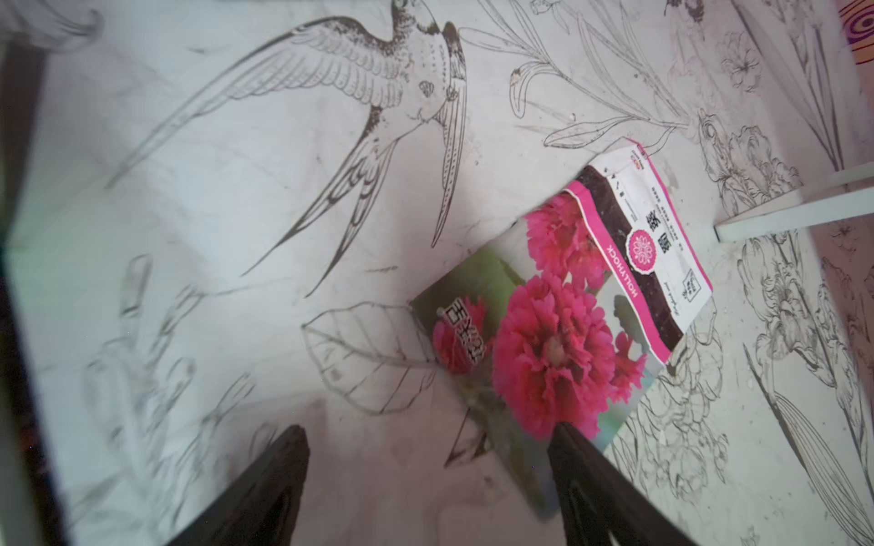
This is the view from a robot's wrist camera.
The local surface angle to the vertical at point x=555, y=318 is 88°.
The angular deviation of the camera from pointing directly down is 23°.
